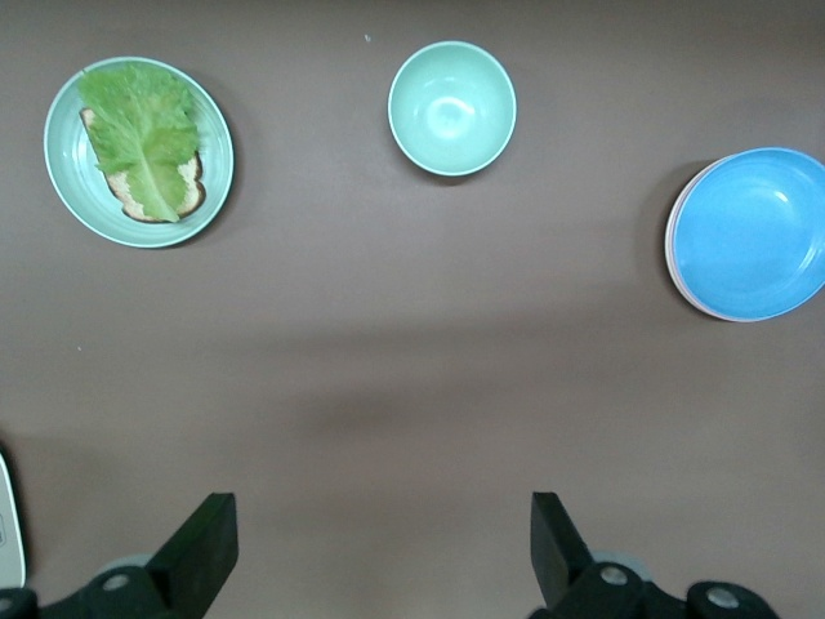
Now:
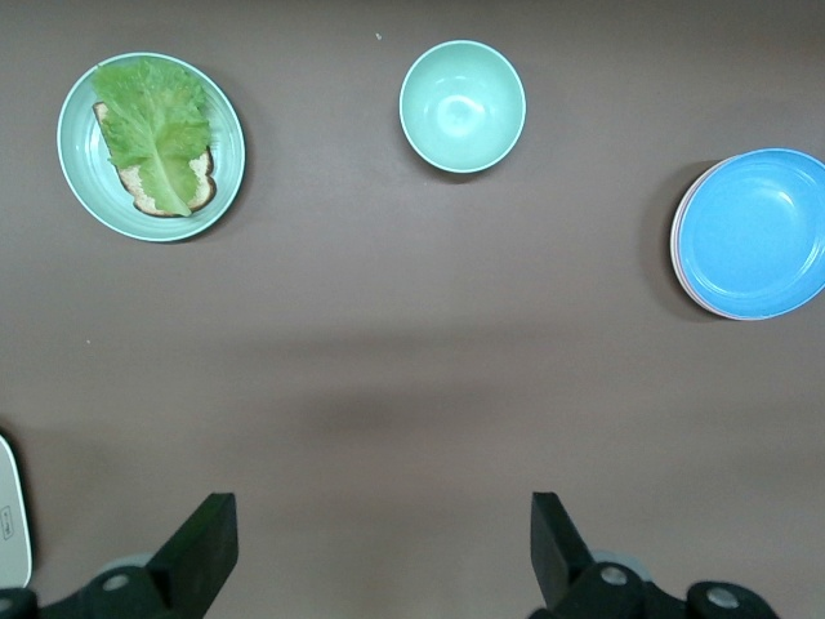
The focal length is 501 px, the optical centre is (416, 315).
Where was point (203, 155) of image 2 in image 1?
[191, 160]
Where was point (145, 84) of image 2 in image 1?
[131, 89]
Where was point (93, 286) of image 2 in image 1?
[83, 293]
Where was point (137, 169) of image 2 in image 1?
[125, 175]
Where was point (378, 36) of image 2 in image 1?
[367, 38]
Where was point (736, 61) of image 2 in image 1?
[731, 59]
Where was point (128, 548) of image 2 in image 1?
[126, 551]
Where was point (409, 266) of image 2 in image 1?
[401, 270]
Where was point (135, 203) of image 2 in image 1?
[124, 209]
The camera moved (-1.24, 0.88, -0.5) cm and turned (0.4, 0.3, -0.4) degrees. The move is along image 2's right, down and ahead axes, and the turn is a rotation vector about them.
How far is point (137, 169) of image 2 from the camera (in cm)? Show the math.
Same point in image 1: (125, 175)
Lens distortion: small
With the camera's turn undone = (125, 175) rotated by (-0.4, -0.3, 0.4) degrees = (123, 176)
Disparity in x = 123 − 137 = -14 px
Pixels from centre = 123 − 416 = -293 px
Depth = (focal length × move right − pixels from centre × move ahead) / disparity = (501 × (-1.24) − (-293) × (-0.5)) / (-14) = (-621.24 − 146.5) / (-14) = -767.74 / (-14) = 54.8 cm
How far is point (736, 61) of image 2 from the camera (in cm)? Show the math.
Same point in image 1: (731, 59)
Lens distortion: small
With the camera's turn undone = (731, 59) rotated by (-0.4, -0.3, 0.4) degrees = (728, 66)
Disparity in x = 728 − 736 = -8 px, too small to triangulate
Depth by eye ≈ 58.3 cm
